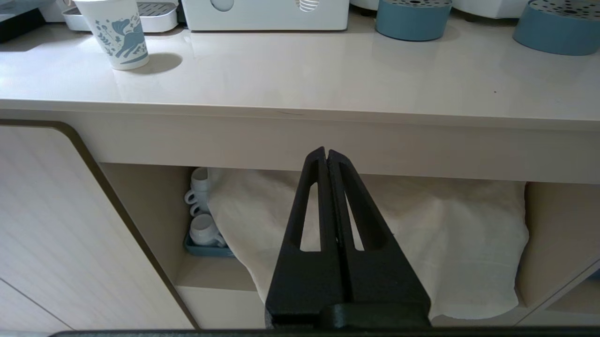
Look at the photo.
Is the white cloth at (438,240) at less than 48 cm from the camera? Write 1 for yes and 0 for no.
0
What is the distance between the camera and the spot at pixel (231,25), in cm? Leave out the unit.
53.1
How far is the spot at pixel (499,149) from where the picture was taken, in cm? Leave out the unit.
37.5
How far is the spot at pixel (518,36) away from the white cloth at (438,240), in cm? Leave out the unit.
39.8
What's the z-distance of the spot at pixel (214,229) from the camera, in cm? Leave out the unit.
73.7
